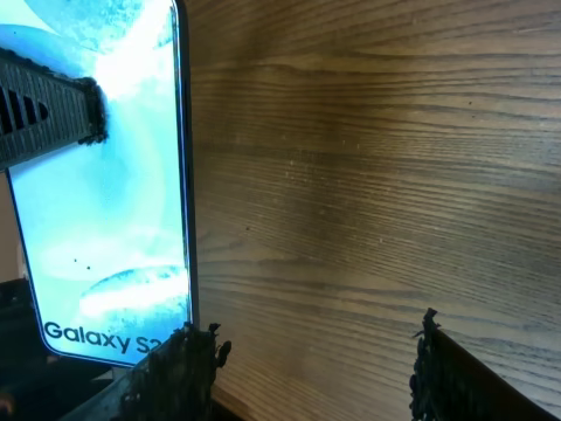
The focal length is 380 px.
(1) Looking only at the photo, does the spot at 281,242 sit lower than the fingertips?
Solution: No.
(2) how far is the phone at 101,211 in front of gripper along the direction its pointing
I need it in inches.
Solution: 2.4 inches or so.
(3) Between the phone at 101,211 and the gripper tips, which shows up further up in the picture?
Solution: In the picture, the phone at 101,211 appears further up.
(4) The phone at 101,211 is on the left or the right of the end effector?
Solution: Left!
